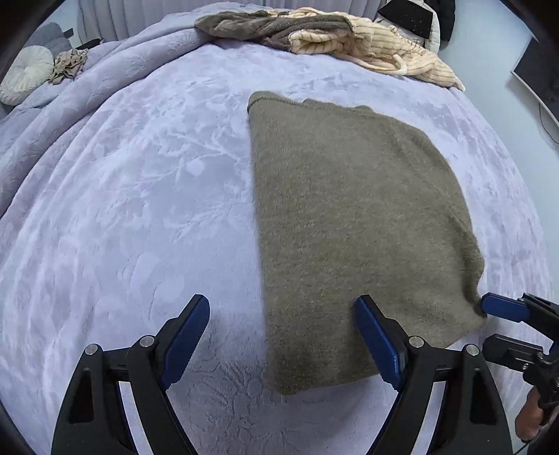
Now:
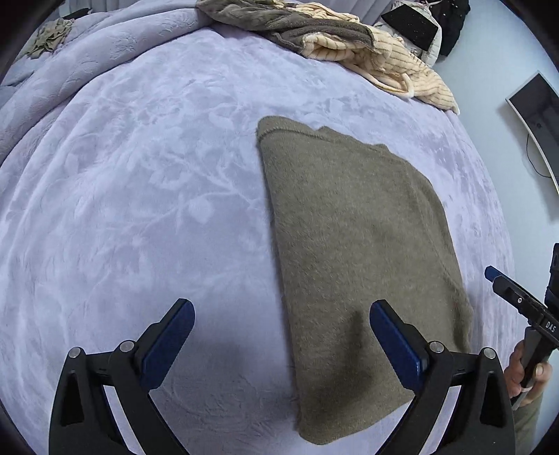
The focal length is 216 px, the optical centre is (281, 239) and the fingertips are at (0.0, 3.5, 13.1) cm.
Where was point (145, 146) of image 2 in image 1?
[155, 131]
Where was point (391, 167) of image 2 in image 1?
[373, 123]
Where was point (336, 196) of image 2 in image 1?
[315, 147]
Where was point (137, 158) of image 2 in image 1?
[149, 139]
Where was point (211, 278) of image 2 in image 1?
[198, 215]
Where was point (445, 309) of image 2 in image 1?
[452, 256]
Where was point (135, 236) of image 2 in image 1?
[143, 191]
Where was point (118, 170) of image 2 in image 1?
[135, 149]
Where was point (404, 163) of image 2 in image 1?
[387, 118]
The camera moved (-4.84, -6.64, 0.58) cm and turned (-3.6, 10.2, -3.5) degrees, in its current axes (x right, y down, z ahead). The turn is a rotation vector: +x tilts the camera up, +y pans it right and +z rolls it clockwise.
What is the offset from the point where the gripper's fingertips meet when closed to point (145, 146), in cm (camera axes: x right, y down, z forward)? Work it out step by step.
Match in image 1: (155, 131)
Lens distortion: too large to triangulate
Depth ≈ 16.5 cm
Right of the camera ≈ -13.2 cm
Down from the camera ≈ -9.0 cm
Offset = (right, down, depth) − fingertips = (-13.2, -9.0, 16.5) − (0.0, 3.5, 13.1) = (-13.2, -12.5, 3.4) cm
Is that point where the fingertips would close? no
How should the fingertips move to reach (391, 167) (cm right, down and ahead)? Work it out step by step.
Match in image 1: (373, 123)
Lens distortion: noticeable, but triangulation still works here
Corrected for the turn = (373, 123) rotated by (3.6, -10.2, 3.5) degrees = (340, 117)
Disparity in x = 340 − 391 = -51 px
Pixels from centre = 340 − 281 = 59 px
Depth = (focal length × move right − pixels from centre × move ahead) / disparity = (216 × (-4.84) − 59 × 0.58) / (-51) = (-1045.44 − 34.22) / (-51) = -1079.66 / (-51) = 21.2 cm
Right of the camera ≈ 12.5 cm
Down from the camera ≈ -8.1 cm
Offset = (right, down, depth) − fingertips = (12.5, -8.1, 21.2) − (0.0, 3.5, 13.1) = (12.5, -11.6, 8.1) cm
Is that point where the fingertips would close? no
